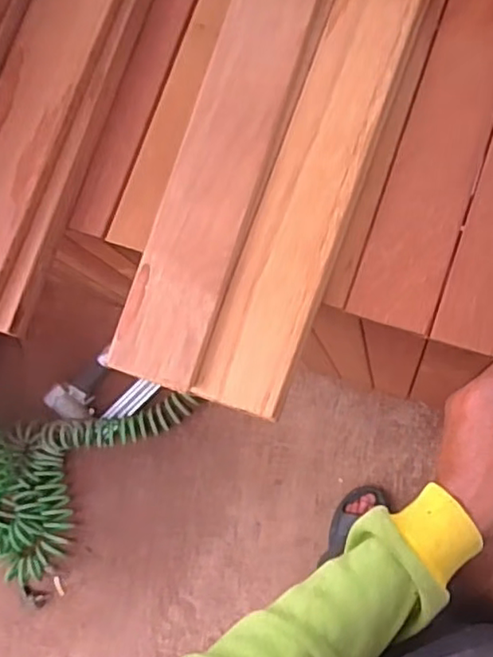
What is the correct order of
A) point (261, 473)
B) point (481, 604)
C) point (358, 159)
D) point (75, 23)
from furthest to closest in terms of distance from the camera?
1. point (261, 473)
2. point (75, 23)
3. point (358, 159)
4. point (481, 604)

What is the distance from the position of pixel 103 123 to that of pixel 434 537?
416mm

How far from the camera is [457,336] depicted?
17.81 inches

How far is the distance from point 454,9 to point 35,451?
1152mm

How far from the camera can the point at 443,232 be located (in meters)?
0.470

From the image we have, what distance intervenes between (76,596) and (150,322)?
1086 millimetres

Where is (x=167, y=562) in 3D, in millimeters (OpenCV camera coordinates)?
(-159, 487, 1306)

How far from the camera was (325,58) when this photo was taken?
49.0cm

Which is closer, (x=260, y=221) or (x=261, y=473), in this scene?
(x=260, y=221)

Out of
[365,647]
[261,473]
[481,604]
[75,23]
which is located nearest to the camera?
[365,647]

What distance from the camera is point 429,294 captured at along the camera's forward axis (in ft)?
1.522

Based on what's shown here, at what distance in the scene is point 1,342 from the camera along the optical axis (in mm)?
1363

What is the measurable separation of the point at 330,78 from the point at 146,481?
1033mm

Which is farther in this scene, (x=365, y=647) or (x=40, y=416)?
(x=40, y=416)

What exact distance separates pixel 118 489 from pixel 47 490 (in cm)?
15.2

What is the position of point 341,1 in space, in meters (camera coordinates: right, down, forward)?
(0.076, -0.253, 0.497)

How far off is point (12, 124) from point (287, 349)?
0.276m

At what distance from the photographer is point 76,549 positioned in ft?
4.462

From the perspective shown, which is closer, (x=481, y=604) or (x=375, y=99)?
(x=481, y=604)

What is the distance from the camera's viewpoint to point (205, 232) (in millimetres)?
474

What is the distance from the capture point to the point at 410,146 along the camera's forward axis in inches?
19.25

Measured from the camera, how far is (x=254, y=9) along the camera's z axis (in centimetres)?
50.1

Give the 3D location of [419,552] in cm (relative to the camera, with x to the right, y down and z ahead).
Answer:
(9.5, 12.3, 32.6)
